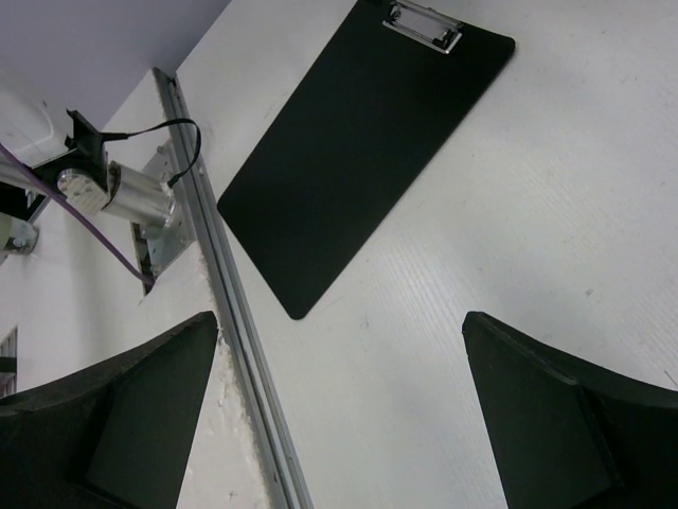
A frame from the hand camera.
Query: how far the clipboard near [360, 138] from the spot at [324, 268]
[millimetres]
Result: Best guess: 132 millimetres.
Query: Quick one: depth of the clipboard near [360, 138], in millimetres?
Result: It's 407 millimetres away.
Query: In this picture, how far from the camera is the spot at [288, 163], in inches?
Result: The spot at [288, 163] sits about 18.1 inches away.
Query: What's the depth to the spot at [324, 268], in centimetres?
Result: The depth is 39.2 centimetres.
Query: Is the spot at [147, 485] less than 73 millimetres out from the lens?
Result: nope
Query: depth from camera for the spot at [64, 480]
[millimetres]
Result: That's 68 millimetres.
